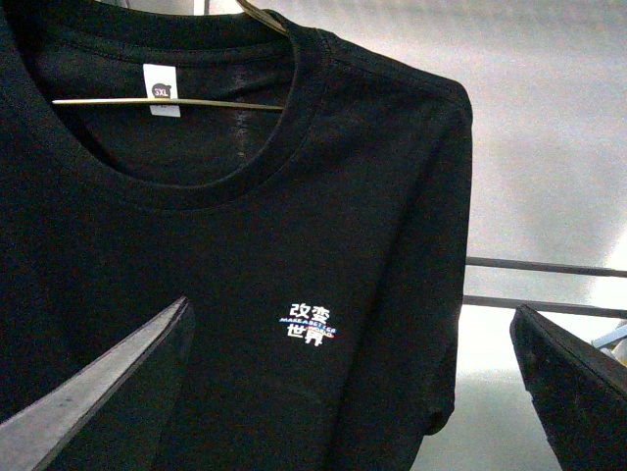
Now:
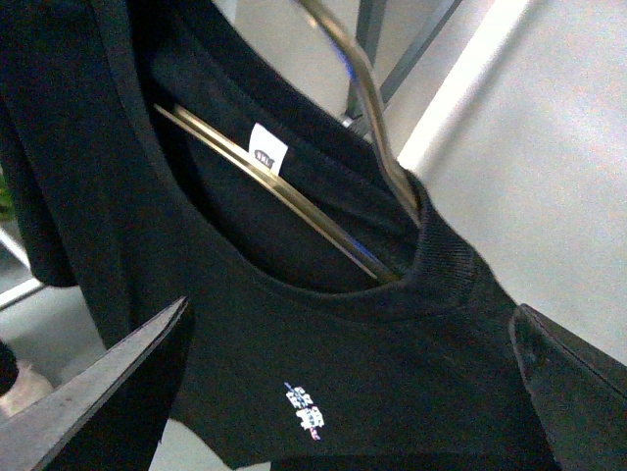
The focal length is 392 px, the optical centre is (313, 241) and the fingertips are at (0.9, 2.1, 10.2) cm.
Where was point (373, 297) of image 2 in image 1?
[282, 125]
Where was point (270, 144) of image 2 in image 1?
[161, 73]
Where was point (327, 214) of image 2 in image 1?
[228, 100]
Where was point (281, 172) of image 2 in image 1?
[179, 93]
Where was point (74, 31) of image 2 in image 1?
out of view
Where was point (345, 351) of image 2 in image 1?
[301, 206]
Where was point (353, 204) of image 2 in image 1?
[244, 78]
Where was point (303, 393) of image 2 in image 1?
[299, 308]
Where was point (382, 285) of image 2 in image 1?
[283, 108]
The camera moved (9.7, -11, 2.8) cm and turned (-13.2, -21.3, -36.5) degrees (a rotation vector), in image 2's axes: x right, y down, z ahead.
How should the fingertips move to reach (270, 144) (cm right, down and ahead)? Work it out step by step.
Same point in image 1: (161, 73)
Lens distortion: small
Corrected for the turn = (161, 73) rotated by (13.2, 21.3, 36.5) degrees = (469, -59)
Disparity in y = -59 - 144 = -203 px
Pixels from centre = -59 - 241 = -300 px
Depth = (focal length * move down - pixels from centre * move ahead) / disparity = (392 * (-11) - (-300) * 2.8) / (-203) = (-4312 - (-840)) / (-203) = -3472 / (-203) = 17.1 cm
Right of the camera = (x - centre x) * depth / focal length = (270 - 313) * 17.1 / 392 = -1.9 cm
Down from the camera = (y - centre y) * depth / focal length = (144 - 241) * 17.1 / 392 = -4.2 cm
From the fingertips = (right, down, depth) - fingertips = (-1.9, -4.2, 17.1) - (0.9, 2.1, 10.2) = (-2.8, -6.3, 6.9) cm
If I closed now, would that point be between the fingertips? no
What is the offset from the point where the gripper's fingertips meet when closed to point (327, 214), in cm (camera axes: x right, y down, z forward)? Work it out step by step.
Same point in image 1: (228, 100)
Lens distortion: small
Corrected for the turn = (228, 100) rotated by (13.2, 21.3, 36.5) degrees = (514, 6)
Disparity in y = 6 - 214 = -208 px
Pixels from centre = 6 - 241 = -235 px
Depth = (focal length * move down - pixels from centre * move ahead) / disparity = (392 * (-11) - (-235) * 2.8) / (-208) = (-4312 - (-658)) / (-208) = -3654 / (-208) = 17.6 cm
Right of the camera = (x - centre x) * depth / focal length = (327 - 313) * 17.6 / 392 = 0.6 cm
Down from the camera = (y - centre y) * depth / focal length = (214 - 241) * 17.6 / 392 = -1.2 cm
From the fingertips = (right, down, depth) - fingertips = (0.6, -1.2, 17.6) - (0.9, 2.1, 10.2) = (-0.3, -3.3, 7.4) cm
If I closed now, would that point be between the fingertips? no
